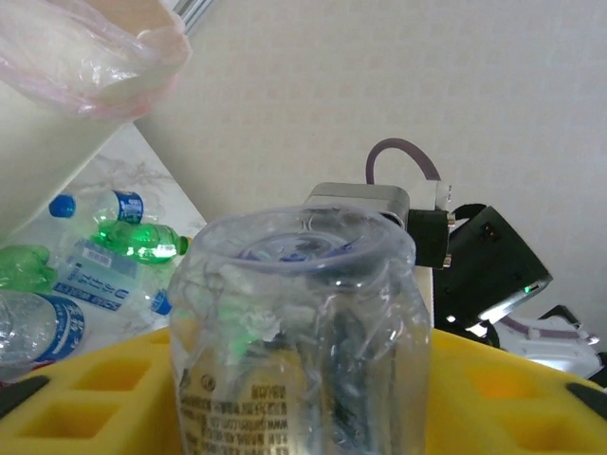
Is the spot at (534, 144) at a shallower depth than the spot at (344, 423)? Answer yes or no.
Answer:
No.
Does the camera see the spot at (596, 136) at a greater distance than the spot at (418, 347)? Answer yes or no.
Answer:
Yes.
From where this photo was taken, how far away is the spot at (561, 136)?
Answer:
Around 0.595 meters.
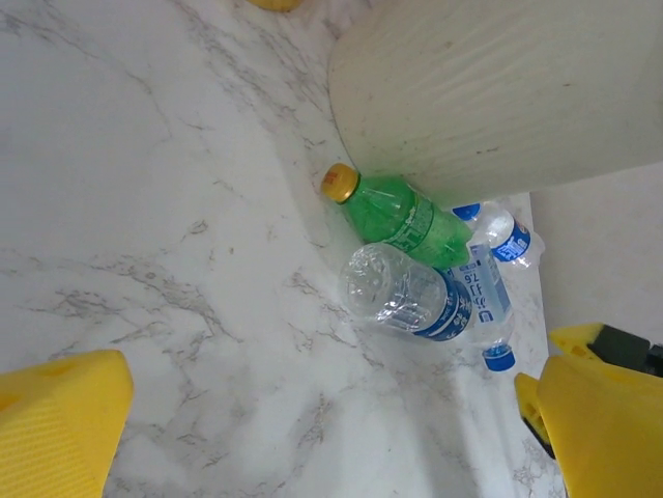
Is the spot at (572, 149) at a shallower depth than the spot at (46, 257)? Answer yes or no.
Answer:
No.
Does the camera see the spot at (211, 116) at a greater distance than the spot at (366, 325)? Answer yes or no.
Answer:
No.
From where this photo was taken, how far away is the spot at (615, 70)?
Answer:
Around 0.241 meters.
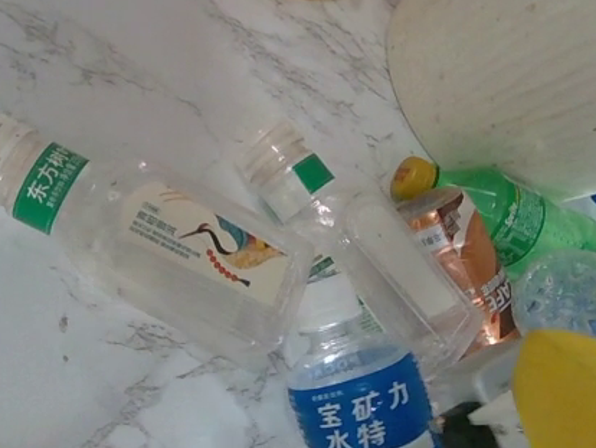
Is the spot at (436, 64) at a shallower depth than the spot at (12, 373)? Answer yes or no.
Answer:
No.
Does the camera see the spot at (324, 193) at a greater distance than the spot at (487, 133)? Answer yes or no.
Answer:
No.
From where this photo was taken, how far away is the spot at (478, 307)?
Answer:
Around 0.343 meters.
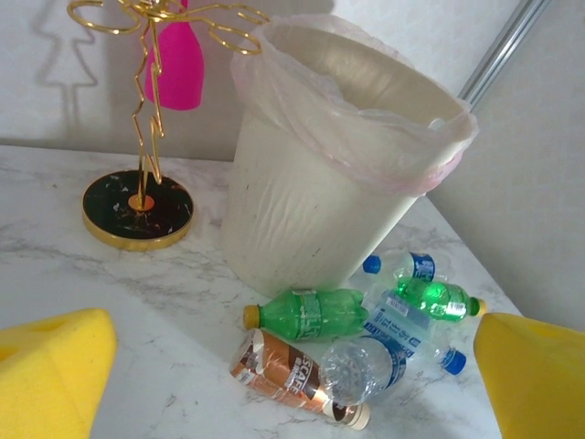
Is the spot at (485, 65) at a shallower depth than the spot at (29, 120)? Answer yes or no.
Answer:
No.
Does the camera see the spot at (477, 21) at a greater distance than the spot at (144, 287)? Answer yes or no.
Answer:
Yes.
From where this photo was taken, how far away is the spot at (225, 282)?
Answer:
Around 0.503 meters.
